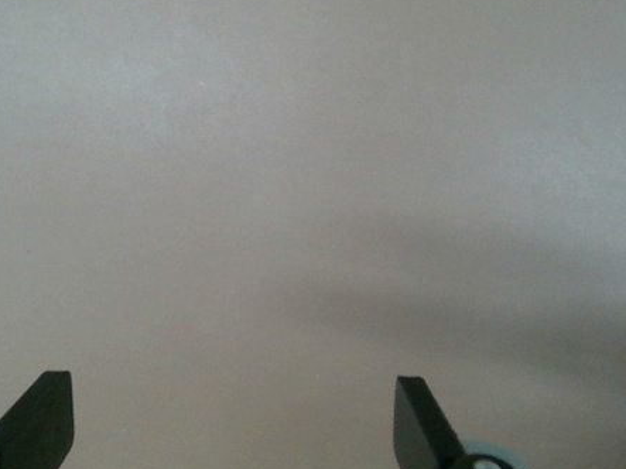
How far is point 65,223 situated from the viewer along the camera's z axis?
23.31 inches

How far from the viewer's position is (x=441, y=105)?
1.930ft

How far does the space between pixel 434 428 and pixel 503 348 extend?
0.54 meters

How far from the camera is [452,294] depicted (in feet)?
2.03

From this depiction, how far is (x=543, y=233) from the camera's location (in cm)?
61.2

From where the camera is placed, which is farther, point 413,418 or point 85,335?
point 85,335

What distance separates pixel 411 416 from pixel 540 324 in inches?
21.31

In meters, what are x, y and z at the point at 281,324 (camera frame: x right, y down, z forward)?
(-0.036, 0.099, 0.617)

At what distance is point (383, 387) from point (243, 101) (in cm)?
35.3

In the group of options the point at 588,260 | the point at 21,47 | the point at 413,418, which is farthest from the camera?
the point at 588,260

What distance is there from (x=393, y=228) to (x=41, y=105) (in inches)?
16.11

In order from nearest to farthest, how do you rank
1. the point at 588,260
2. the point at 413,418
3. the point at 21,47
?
the point at 413,418
the point at 21,47
the point at 588,260

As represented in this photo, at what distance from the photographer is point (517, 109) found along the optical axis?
1.942 ft

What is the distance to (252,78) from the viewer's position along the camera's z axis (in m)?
0.58

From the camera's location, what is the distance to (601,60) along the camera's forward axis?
0.59 m

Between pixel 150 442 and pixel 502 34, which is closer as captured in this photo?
pixel 502 34

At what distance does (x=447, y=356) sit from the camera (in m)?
0.63

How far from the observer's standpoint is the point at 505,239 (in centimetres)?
61.2

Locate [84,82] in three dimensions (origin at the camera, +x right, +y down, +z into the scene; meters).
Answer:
(-0.250, -0.166, 0.570)

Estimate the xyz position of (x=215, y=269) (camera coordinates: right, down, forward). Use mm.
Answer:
(-109, 38, 606)

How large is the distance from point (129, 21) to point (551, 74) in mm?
454

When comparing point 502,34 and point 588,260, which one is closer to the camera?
point 502,34

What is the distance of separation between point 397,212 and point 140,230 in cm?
28.3
